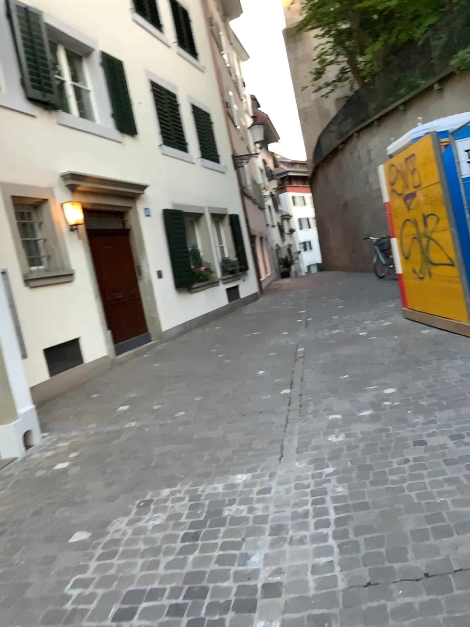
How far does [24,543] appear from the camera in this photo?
2877 millimetres

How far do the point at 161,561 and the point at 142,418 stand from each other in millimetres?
2404

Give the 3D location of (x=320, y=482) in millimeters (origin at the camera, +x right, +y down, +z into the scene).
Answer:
(486, 983, 2932)

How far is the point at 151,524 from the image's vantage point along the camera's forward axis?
2838 mm

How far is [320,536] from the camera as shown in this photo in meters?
2.41

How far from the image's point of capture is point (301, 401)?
4516 mm

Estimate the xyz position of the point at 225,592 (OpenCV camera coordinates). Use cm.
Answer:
(-4, 118, 216)

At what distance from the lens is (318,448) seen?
3.42 m

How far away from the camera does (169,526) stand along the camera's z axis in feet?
9.12

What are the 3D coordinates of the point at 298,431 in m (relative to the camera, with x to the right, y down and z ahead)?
(0.47, 0.91, 3.82)

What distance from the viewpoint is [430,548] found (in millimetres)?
2135

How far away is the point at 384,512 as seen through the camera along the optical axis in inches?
97.5

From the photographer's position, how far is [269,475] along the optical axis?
317 centimetres

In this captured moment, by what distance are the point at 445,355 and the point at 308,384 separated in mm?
1310

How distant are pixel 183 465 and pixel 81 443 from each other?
1.25 metres

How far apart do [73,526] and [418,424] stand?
221 centimetres
